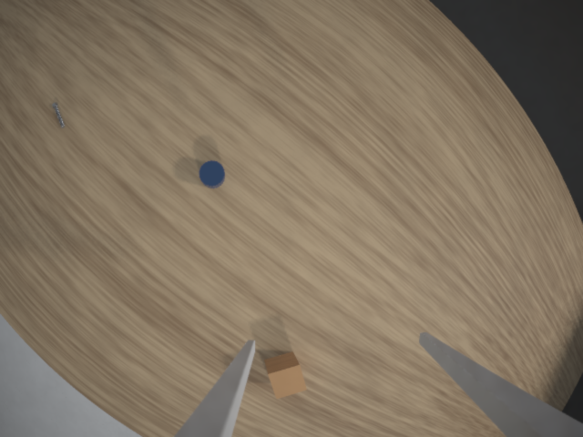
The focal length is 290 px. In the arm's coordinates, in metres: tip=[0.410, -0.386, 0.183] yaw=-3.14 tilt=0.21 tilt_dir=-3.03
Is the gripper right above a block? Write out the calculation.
Block: pixel (285, 375)
Spot straight below the gripper: (293, 293)
Error right in the image ≈ -0.013 m
Error up in the image ≈ -0.070 m
Image right, in the arm's axes = (cos(yaw), sin(yaw)) = (cos(-3.14), sin(-3.14)) = (-1.000, -0.002)
Image up, in the arm's axes = (-sin(yaw), cos(yaw)) = (0.002, -1.000)
Move = error right × image right + error up × image up = -0.013 × (-1.000, -0.002) + (-0.070) × (0.002, -1.000) = (0.013, 0.070) m
Goal = tip + move = (0.410, -0.386) + (0.013, 0.070) = (0.423, -0.316) m
Length of the move = √(0.013² + 0.070²) = 0.071 m
Lined up (within 0.02 m)? 0.071 ≥ 0.02, so no
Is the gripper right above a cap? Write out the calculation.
Cap: pixel (212, 174)
Spot straight below the gripper: (293, 293)
Error right in the image ≈ -0.073 m
Error up in the image ≈ 0.105 m
Image right, in the arm's axes = (cos(yaw), sin(yaw)) = (cos(-3.14), sin(-3.14)) = (-1.000, -0.002)
Image up, in the arm's axes = (-sin(yaw), cos(yaw)) = (0.002, -1.000)
Move = error right × image right + error up × image up = -0.073 × (-1.000, -0.002) + 0.105 × (0.002, -1.000) = (0.073, -0.105) m
Goal = tip + move = (0.410, -0.386) + (0.073, -0.105) = (0.483, -0.491) m
Length of the move = √(0.073² + (-0.105)²) = 0.128 m
Lined up (within 0.02 m)? 0.128 ≥ 0.02, so no
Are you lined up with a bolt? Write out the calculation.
Bolt: pixel (58, 115)
Spot straight below the gripper: (293, 293)
Error right in the image ≈ -0.242 m
Error up in the image ≈ 0.171 m
Image right, in the arm's axes = (cos(yaw), sin(yaw)) = (cos(-3.14), sin(-3.14)) = (-1.000, -0.002)
Image up, in the arm's axes = (-sin(yaw), cos(yaw)) = (0.002, -1.000)
Move = error right × image right + error up × image up = -0.242 × (-1.000, -0.002) + 0.171 × (0.002, -1.000) = (0.242, -0.171) m
Goal = tip + move = (0.410, -0.386) + (0.242, -0.171) = (0.652, -0.557) m
Length of the move = √(0.242² + (-0.171)²) = 0.296 m
Lined up (within 0.02 m)? 0.296 ≥ 0.02, so no
